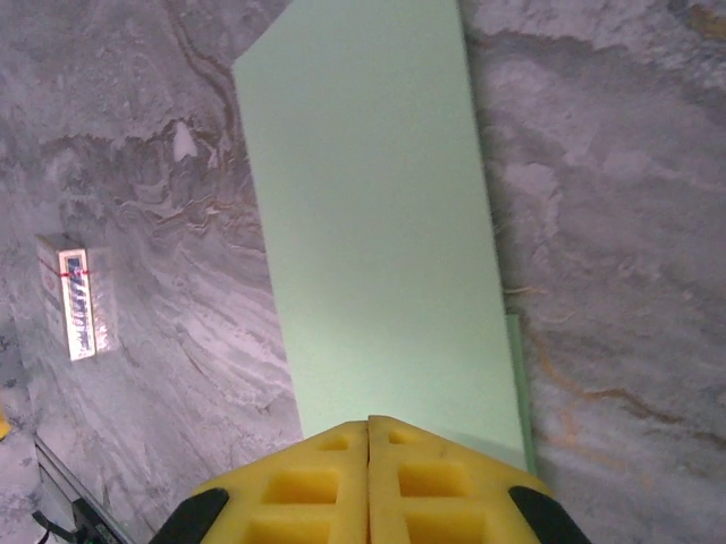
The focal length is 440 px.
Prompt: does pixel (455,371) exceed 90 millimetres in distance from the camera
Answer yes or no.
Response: Yes.

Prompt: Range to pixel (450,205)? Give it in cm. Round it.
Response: About 12 centimetres.

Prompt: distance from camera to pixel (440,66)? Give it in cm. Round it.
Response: About 11 centimetres.

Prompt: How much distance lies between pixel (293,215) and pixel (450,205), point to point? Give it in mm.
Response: About 66 millimetres.

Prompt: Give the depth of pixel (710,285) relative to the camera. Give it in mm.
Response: About 82 millimetres.

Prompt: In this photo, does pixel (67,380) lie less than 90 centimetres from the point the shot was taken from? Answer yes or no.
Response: Yes.

